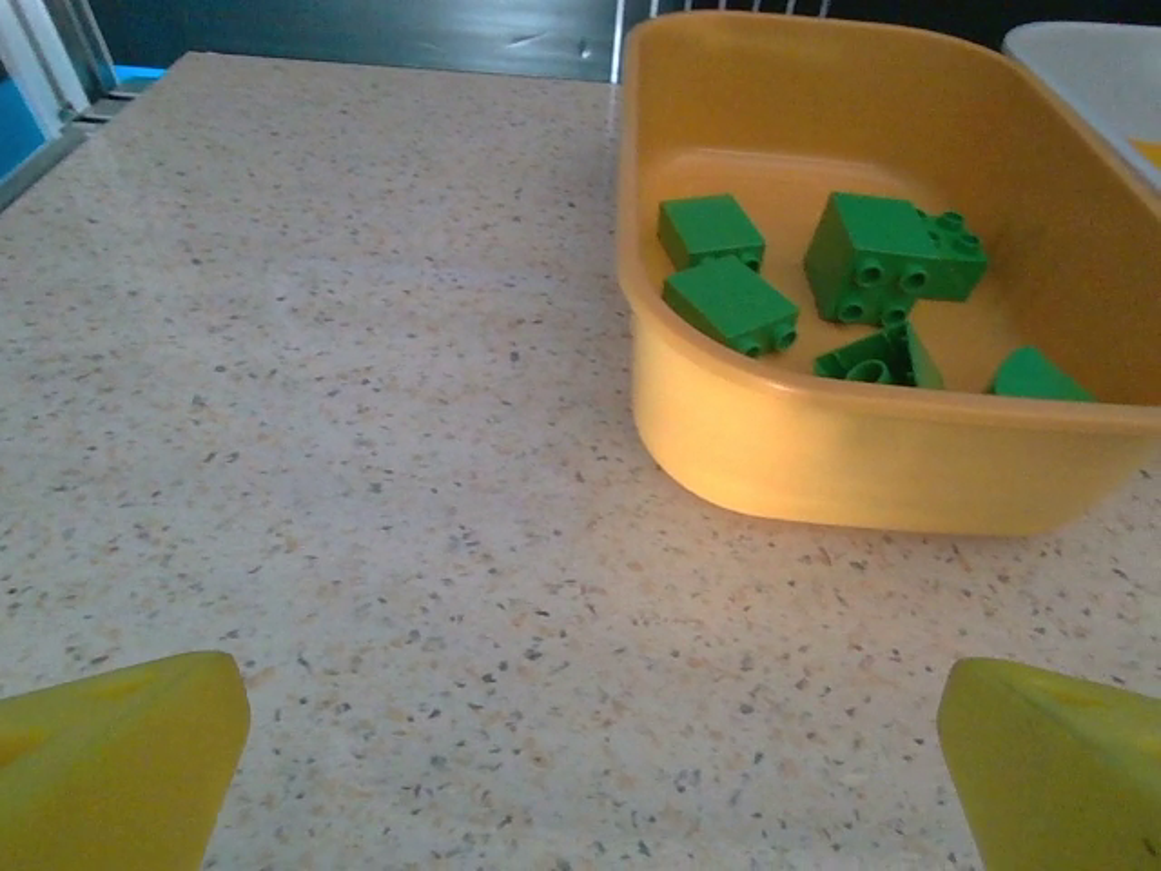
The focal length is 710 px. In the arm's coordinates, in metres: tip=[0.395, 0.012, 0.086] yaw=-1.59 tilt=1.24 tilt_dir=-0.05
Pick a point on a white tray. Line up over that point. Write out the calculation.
White tray: pixel (1089, 64)
Going straight down, the gripper lands at: (564, 847)
Offset right in the image ~ 0.239 m
Offset up in the image ~ 0.322 m
Image right, in the arm's axes = (cos(yaw), sin(yaw)) = (cos(-1.59), sin(-1.59)) = (-0.019, -1.000)
Image up, in the arm's axes = (-sin(yaw), cos(yaw)) = (1.000, -0.019)
Move = offset right * image right + offset up * image up = 0.239 * (-0.019, -1.000) + 0.322 * (1.000, -0.019) = (0.317, -0.245) m
Goal = tip + move = (0.395, 0.012) + (0.317, -0.245) = (0.712, -0.233) m
Distance to move = sqrt(0.317**2 + (-0.245)**2) = 0.401 m
Lined up to begin with (within 0.02 m)? 0.401 >= 0.02, so no
